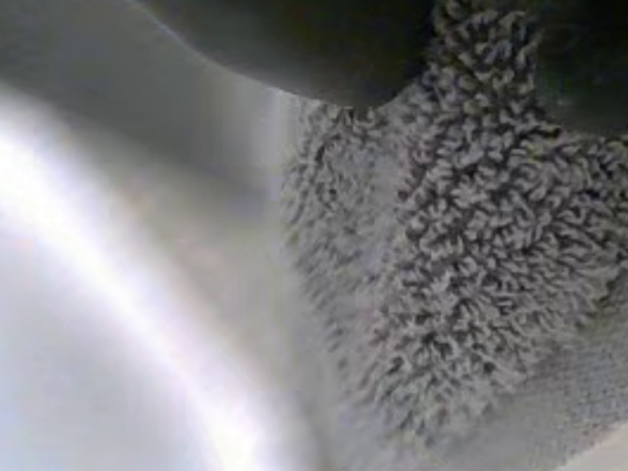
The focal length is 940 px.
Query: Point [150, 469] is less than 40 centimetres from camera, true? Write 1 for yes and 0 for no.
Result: 0
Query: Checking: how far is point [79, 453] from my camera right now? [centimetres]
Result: approximately 53.8 centimetres
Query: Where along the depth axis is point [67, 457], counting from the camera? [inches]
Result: approximately 20.8 inches
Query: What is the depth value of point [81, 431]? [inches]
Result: approximately 21.7 inches
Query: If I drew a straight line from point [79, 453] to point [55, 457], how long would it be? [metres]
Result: approximately 0.016 metres
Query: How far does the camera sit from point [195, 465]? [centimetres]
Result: approximately 58.8 centimetres
